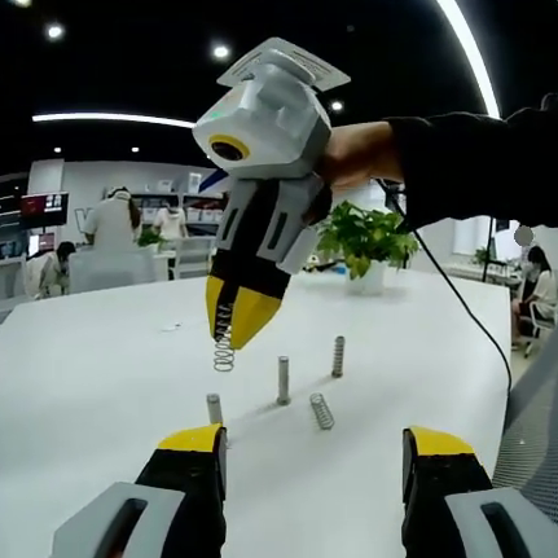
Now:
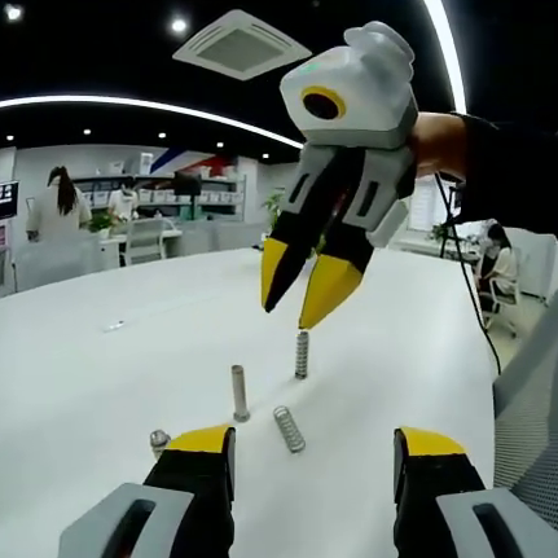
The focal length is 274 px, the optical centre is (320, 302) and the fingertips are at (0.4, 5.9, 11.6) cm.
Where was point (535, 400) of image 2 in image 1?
[544, 409]
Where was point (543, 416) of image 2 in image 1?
[546, 421]
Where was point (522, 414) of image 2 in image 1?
[530, 422]
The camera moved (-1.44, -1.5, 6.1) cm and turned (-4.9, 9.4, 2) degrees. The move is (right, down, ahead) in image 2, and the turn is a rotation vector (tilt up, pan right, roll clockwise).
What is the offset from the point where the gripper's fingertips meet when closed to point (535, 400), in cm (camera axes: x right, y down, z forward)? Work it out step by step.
Match in image 1: (544, 409)
Lens distortion: significant, but it mostly cancels in the depth
Without the rotation = (544, 409) rotated by (4.9, -9.4, -2) degrees = (476, 367)
Disparity in x = 476 - 535 = -59 px
Pixels from centre = 476 - 320 = 156 px
Depth = (focal length * move right - pixels from centre * move ahead) / disparity = (274 * (-1.44) - 156 * 6.1) / (-59) = (-394.56 - 951.6) / (-59) = -1346.16 / (-59) = 22.8 cm
Right of the camera ≈ 24.8 cm
Down from the camera ≈ 11.4 cm
Offset = (right, down, depth) - fingertips = (24.8, 11.4, 22.8) - (0.4, 5.9, 11.6) = (24.4, 5.5, 11.2) cm
Between the fingers? no
